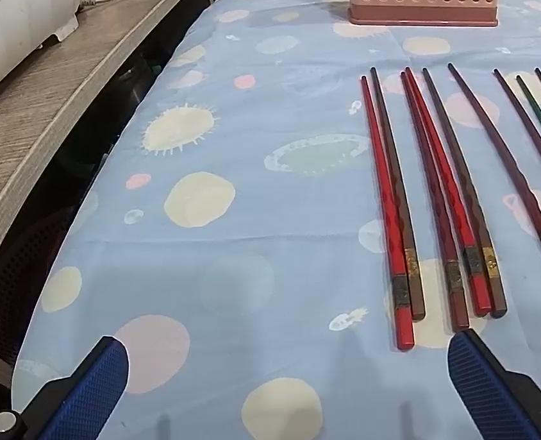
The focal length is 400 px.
### Distance from camera: which is greater, the spot at pixel x=17, y=425 or the spot at pixel x=373, y=169?
the spot at pixel x=373, y=169

### Distance from camera: which is greater, the spot at pixel x=193, y=9 or the spot at pixel x=384, y=113?
the spot at pixel x=193, y=9

### Distance from camera: which is greater, the spot at pixel x=94, y=237 or the spot at pixel x=74, y=363?
the spot at pixel x=94, y=237

### Let me check the distance from the spot at pixel x=373, y=169 to the spot at pixel x=384, y=113. In cm, please. Round it. Spell it out.
six centimetres

### Depth estimate for the spot at pixel x=472, y=92, please. In cm, please. Round it. Spell it out.
twenty-nine centimetres

### Using depth, how far is the spot at pixel x=94, y=237 from the spot at pixel x=17, y=425, in cm? Round it. Spell it out.
twenty centimetres

### Kindly provide the distance between the spot at pixel x=472, y=92 and the spot at pixel x=193, y=9. In cm, please. Round it. Spell it out.
fifty-six centimetres

